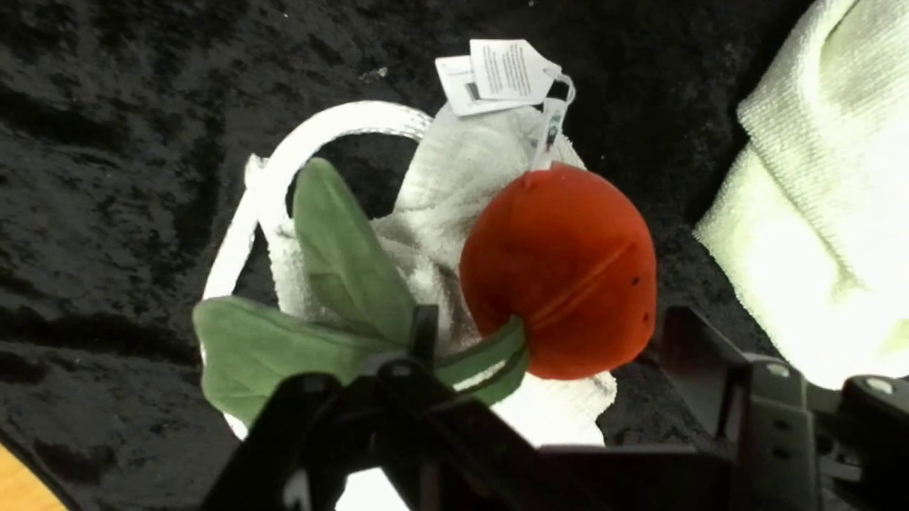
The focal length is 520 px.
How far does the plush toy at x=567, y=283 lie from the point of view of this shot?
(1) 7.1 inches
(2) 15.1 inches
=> 1
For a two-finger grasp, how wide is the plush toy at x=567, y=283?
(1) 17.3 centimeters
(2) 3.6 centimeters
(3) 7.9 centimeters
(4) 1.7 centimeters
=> 3
